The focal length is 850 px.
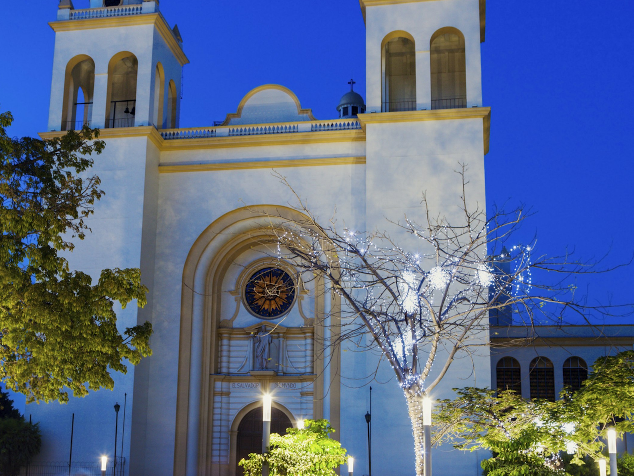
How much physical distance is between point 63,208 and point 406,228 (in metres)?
14.3

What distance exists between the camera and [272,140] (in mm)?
31474

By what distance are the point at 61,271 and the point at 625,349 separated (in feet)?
108

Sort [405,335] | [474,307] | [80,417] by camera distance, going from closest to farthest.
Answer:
[474,307]
[405,335]
[80,417]

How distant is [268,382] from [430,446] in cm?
1473

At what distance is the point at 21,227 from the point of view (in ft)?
42.3

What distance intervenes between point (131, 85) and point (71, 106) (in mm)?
3063

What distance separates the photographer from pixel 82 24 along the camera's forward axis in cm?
3275

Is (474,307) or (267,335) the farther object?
(267,335)

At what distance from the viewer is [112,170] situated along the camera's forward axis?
30369mm

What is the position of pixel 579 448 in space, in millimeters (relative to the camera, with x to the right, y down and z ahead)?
(6357, 5114, 20964)

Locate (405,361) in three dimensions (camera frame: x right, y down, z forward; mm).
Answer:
(2023, 2848, 19635)

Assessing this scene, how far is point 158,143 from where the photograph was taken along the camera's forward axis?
31.8 meters

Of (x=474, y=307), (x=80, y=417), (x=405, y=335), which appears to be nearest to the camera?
(x=474, y=307)

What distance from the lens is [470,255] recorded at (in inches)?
1057

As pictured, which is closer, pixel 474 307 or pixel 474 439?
pixel 474 307

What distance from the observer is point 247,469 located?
52.9ft

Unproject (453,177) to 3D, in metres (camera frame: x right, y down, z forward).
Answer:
(4.59, -2.04, 29.23)

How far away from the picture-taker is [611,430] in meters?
16.6

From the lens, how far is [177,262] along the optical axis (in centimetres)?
3081

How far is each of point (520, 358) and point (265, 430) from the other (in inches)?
1092

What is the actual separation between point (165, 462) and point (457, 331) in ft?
36.2
